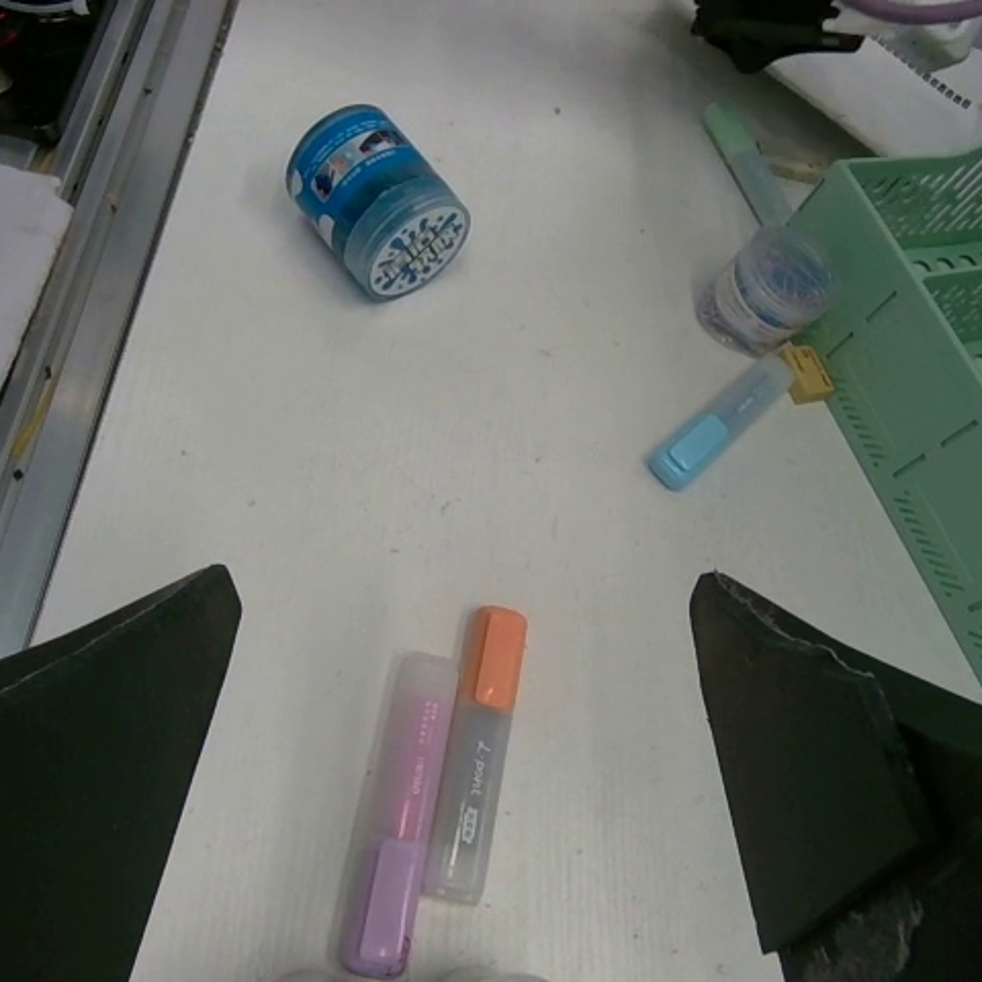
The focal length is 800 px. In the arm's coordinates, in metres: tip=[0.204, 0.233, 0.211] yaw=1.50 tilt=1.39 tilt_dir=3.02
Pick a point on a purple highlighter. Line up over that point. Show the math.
Purple highlighter: at (395, 821)
Where the gripper would land: (327, 770)
Offset right in the image ~ 0.026 m
Offset up in the image ~ -0.019 m
Image right, in the arm's axes = (cos(yaw), sin(yaw)) = (cos(1.50), sin(1.50)) = (0.071, 0.997)
Image up, in the arm's axes = (-sin(yaw), cos(yaw)) = (-0.997, 0.071)
Move = offset right * image right + offset up * image up = 0.026 * (0.071, 0.997) + (-0.019) * (-0.997, 0.071) = (0.021, 0.025) m
Goal = tip + move = (0.204, 0.233) + (0.021, 0.025) = (0.225, 0.258) m
Distance to move = sqrt(0.021**2 + 0.025**2) = 0.033 m
Lined up before the move (within 0.02 m)? 0.033 >= 0.02, so no
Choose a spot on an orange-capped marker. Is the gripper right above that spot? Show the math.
Orange-capped marker: at (479, 747)
Where the gripper would land: (327, 770)
Offset right in the image ~ 0.057 m
Offset up in the image ~ 0.010 m
Image right, in the arm's axes = (cos(yaw), sin(yaw)) = (cos(1.50), sin(1.50)) = (0.071, 0.997)
Image up, in the arm's axes = (-sin(yaw), cos(yaw)) = (-0.997, 0.071)
Move = offset right * image right + offset up * image up = 0.057 * (0.071, 0.997) + 0.010 * (-0.997, 0.071) = (-0.006, 0.058) m
Goal = tip + move = (0.204, 0.233) + (-0.006, 0.058) = (0.198, 0.291) m
Distance to move = sqrt((-0.006)**2 + 0.058**2) = 0.058 m
Lined up (within 0.02 m)? 0.058 >= 0.02, so no
